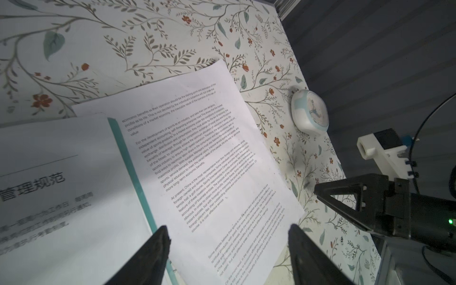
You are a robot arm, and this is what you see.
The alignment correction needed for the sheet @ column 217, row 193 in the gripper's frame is 1.2 centimeters to the left and 6.9 centimeters down.
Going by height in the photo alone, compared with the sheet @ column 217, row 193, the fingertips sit lower.
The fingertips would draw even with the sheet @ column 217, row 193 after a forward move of 10.6 centimeters.
